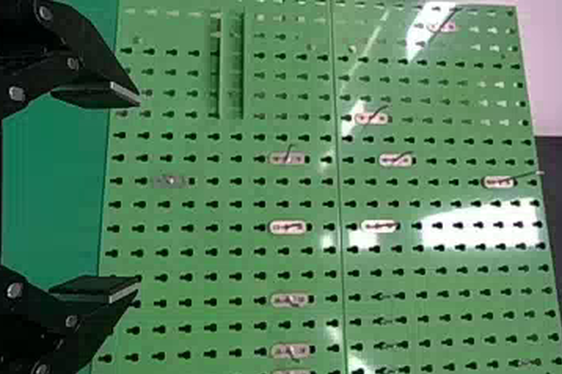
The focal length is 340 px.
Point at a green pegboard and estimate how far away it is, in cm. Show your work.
Pixel: (259, 74)
Edge pixels: (107, 188), (539, 188)
Span in pixels = 539 − 107 = 432 px
True span ≈ 109.5 cm
Distance from the camera = focal length × true span ÷ span in pixels = 340 × 109.5 ÷ 432 = 86.2 cm
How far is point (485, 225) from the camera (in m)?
0.86
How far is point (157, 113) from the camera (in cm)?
82.5
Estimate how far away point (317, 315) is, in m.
0.79
